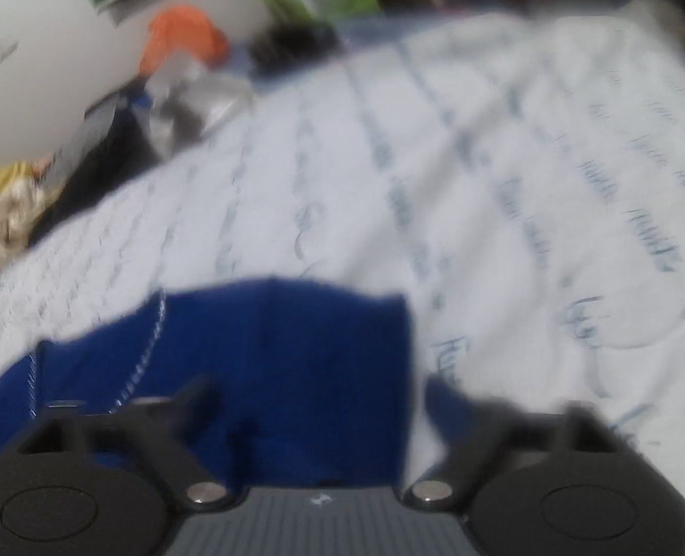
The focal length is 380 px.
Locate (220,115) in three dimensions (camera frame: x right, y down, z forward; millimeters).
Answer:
(-193, -263, 553)

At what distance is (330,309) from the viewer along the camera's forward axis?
20.2 centimetres

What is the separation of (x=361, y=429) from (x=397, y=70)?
1.300 ft

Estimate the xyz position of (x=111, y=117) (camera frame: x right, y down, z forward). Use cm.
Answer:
(-54.0, -38.7, 72.7)

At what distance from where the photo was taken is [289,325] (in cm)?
20.3

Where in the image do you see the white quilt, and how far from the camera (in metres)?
[531, 201], 0.206 metres

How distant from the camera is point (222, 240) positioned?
29.3 cm

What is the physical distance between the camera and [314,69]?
0.502 m

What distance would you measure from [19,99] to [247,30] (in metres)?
1.350

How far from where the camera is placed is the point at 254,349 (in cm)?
19.9

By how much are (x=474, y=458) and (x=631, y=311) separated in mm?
136

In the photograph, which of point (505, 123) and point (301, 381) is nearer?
point (301, 381)

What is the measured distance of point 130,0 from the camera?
54.89 inches

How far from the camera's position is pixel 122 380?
0.224 m

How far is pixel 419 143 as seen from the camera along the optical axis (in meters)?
0.284

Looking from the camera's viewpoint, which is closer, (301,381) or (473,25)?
(301,381)

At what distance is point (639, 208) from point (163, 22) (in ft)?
4.938

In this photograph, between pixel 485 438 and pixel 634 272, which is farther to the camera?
pixel 634 272
